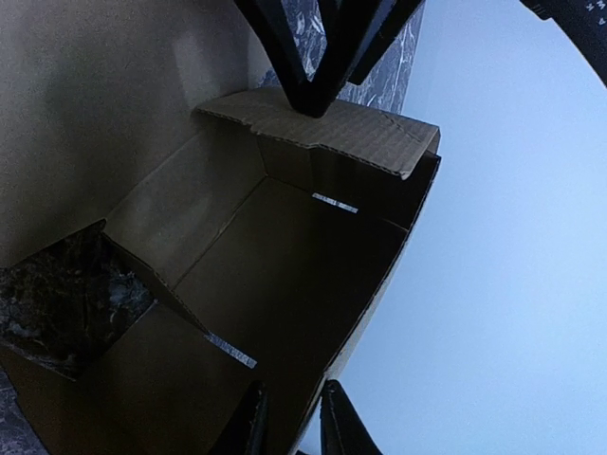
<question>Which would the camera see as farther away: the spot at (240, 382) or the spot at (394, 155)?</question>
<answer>the spot at (240, 382)</answer>
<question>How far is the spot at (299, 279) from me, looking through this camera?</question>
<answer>164 mm</answer>
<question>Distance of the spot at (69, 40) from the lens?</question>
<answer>80 mm</answer>
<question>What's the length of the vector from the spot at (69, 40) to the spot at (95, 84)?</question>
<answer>21 mm</answer>
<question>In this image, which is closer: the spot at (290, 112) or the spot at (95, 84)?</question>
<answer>the spot at (95, 84)</answer>
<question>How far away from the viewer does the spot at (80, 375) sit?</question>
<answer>125 mm</answer>
